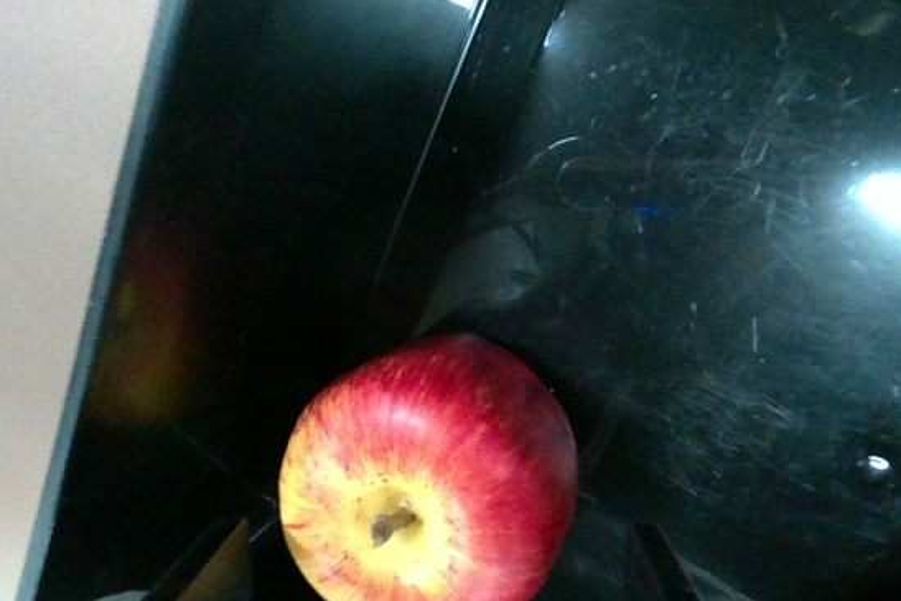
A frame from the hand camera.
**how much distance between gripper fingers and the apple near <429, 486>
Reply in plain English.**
It's 0.042 m.

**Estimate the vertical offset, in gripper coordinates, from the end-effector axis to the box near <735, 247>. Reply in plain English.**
You'd move 0.081 m up.

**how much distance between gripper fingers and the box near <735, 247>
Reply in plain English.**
It's 0.113 m.

